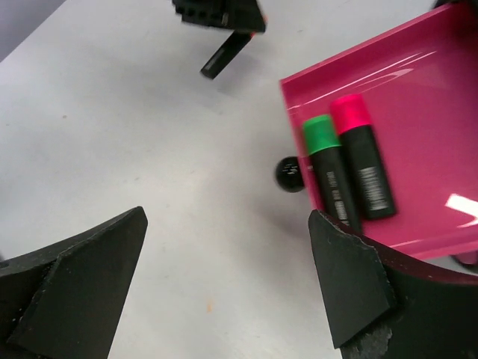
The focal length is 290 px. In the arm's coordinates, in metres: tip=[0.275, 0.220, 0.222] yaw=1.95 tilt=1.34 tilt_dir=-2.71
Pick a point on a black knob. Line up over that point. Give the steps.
Black knob: at (289, 179)
Going straight down, the gripper lands at: (271, 274)
Gap right in the image ≈ 0.030 m
Gap up in the image ≈ 0.055 m
Image right, in the arm's axes = (cos(yaw), sin(yaw)) = (cos(1.95), sin(1.95)) = (-0.370, 0.929)
Image up, in the arm's axes = (-sin(yaw), cos(yaw)) = (-0.929, -0.370)
Move = gap right × image right + gap up × image up = 0.030 × (-0.370, 0.929) + 0.055 × (-0.929, -0.370) = (-0.062, 0.008) m
Goal = tip + move = (0.275, 0.220) + (-0.062, 0.008) = (0.213, 0.228) m
Length of the move = √((-0.062)² + 0.008²) = 0.063 m
Lined up before the move (within 0.02 m)? 0.063 ≥ 0.02, so no
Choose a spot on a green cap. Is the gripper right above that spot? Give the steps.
Green cap: at (319, 131)
Going straight down, the gripper lands at: (271, 274)
Gap right in the image ≈ 0.059 m
Gap up in the image ≈ 0.097 m
Image right, in the arm's axes = (cos(yaw), sin(yaw)) = (cos(1.95), sin(1.95)) = (-0.370, 0.929)
Image up, in the arm's axes = (-sin(yaw), cos(yaw)) = (-0.929, -0.370)
Move = gap right × image right + gap up × image up = 0.059 × (-0.370, 0.929) + 0.097 × (-0.929, -0.370) = (-0.112, 0.019) m
Goal = tip + move = (0.275, 0.220) + (-0.112, 0.019) = (0.163, 0.239) m
Length of the move = √((-0.112)² + 0.019²) = 0.114 m
Lined up (within 0.02 m)? 0.114 ≥ 0.02, so no
